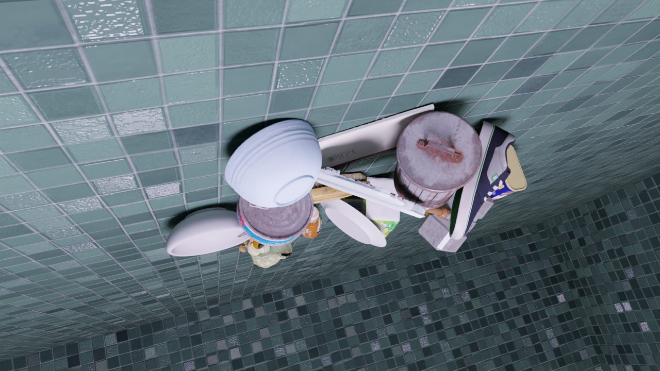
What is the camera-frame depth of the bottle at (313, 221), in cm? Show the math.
Opposite edges: (317, 207), (304, 237)
Real span across the line of sight ≈ 7.9 cm
Span in pixels = √((317 − 304)² + (237 − 207)²) = 33 px
Focal length ≈ 470 px
Depth = focal length × real span / span in pixels = 470 × 7.9 / 33 = 112.5 cm
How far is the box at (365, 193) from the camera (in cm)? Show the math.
Opposite edges: (318, 173), (424, 213)
Real span across the line of sight ≈ 19.6 cm
Span in pixels = √((424 − 318)² + (213 − 173)²) = 113 px
Depth = focal length × real span / span in pixels = 470 × 19.6 / 113 = 81.5 cm
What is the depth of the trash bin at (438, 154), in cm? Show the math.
Opposite edges: (437, 111), (437, 208)
Real span across the line of sight ≈ 16.7 cm
Span in pixels = 208 − 111 = 97 px
Depth = focal length × real span / span in pixels = 470 × 16.7 / 97 = 80.9 cm
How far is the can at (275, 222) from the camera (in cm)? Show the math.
Opposite edges: (237, 215), (312, 212)
Real span across the line of sight ≈ 13.3 cm
Span in pixels = √((312 − 237)² + (215 − 212)²) = 75 px
Depth = focal length × real span / span in pixels = 470 × 13.3 / 75 = 83.3 cm
